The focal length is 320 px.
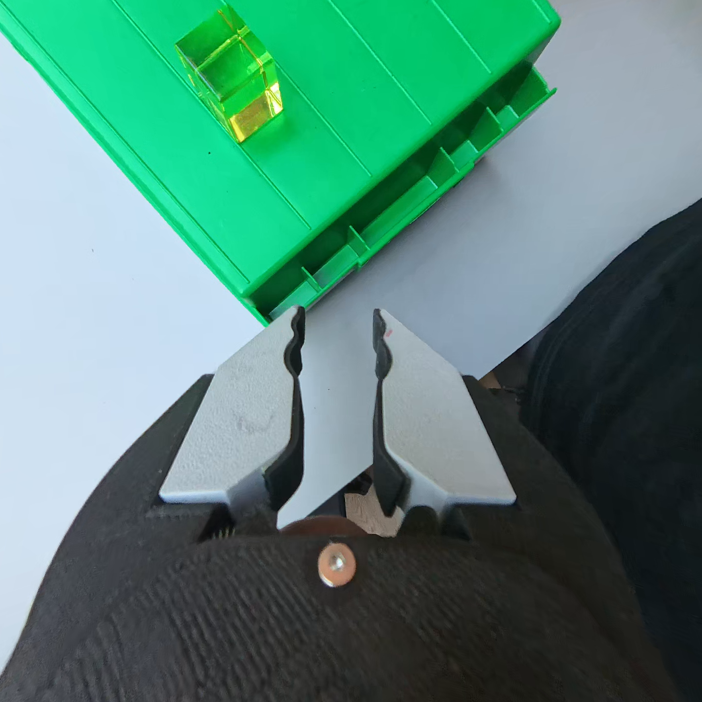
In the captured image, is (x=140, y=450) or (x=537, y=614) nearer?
(x=537, y=614)

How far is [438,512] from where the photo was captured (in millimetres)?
65

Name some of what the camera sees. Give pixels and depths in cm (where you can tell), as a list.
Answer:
- clear green block (233, 83)
- drawer (372, 248): 16.1 cm

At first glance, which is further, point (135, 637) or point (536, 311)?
point (536, 311)

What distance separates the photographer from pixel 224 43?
4.12 inches

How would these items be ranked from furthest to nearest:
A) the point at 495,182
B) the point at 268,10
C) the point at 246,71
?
the point at 495,182 > the point at 268,10 > the point at 246,71

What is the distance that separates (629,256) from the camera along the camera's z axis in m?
0.226

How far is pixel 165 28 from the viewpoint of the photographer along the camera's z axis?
12.4cm

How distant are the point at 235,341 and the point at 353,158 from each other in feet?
0.495

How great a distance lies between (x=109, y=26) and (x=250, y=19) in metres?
0.056

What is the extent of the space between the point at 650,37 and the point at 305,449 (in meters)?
0.411

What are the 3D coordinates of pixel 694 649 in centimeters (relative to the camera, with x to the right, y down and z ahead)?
(12.3, 10.7, 12.4)

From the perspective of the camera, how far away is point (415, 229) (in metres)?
0.240

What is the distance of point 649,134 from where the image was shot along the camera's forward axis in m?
0.251

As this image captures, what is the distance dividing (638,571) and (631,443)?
2.09 inches

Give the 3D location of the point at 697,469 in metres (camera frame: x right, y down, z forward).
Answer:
(0.138, 0.047, 0.134)

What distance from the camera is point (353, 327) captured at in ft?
0.789

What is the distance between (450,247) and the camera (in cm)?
24.3
